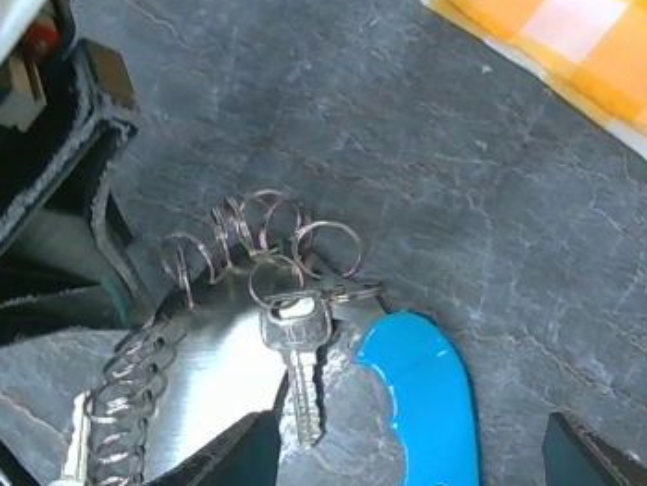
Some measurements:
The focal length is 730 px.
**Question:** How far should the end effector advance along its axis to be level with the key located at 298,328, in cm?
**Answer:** About 8.0 cm, forward only.

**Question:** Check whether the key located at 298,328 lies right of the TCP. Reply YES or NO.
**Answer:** NO

